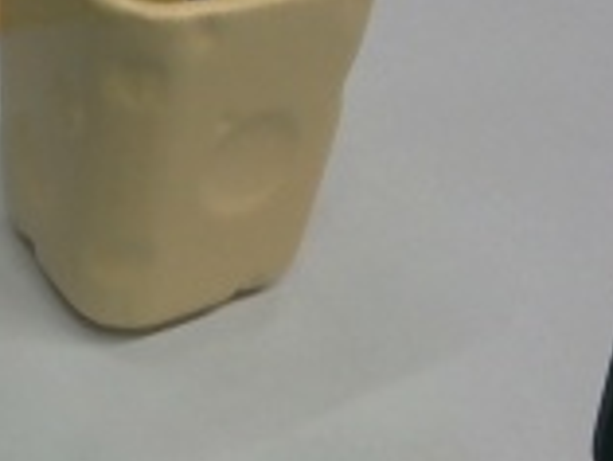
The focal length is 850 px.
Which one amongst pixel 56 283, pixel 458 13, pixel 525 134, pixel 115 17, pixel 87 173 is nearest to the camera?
pixel 115 17

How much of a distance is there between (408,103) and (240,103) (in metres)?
0.20

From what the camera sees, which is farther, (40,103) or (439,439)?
(439,439)

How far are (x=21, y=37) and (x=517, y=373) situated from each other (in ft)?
0.60

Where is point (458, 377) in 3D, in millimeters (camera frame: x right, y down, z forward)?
(46, 46, 280)

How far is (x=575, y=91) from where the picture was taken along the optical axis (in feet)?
1.45

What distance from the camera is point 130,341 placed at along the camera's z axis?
258mm

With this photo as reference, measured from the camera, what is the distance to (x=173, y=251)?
0.775 feet

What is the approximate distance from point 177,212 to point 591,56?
0.31 meters

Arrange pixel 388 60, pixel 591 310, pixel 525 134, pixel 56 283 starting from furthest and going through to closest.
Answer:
pixel 388 60
pixel 525 134
pixel 591 310
pixel 56 283

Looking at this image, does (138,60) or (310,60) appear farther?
(310,60)

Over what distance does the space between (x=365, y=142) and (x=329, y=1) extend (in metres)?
0.16

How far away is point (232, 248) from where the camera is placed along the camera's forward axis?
0.25 m

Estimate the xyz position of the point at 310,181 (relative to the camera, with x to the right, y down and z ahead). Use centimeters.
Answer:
(0.0, -1.4, 25.7)

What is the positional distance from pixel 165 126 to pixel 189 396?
0.09 m

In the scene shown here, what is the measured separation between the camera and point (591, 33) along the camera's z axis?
1.629ft

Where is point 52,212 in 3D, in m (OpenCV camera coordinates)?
(-0.075, -0.005, 0.242)

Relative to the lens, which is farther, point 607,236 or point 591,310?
point 607,236

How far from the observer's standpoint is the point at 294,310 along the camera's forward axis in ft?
0.94

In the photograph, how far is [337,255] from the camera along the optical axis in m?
0.31

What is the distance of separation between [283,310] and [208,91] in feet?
0.33

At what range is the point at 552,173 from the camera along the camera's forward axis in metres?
0.38

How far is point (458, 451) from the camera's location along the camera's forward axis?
25.7 cm
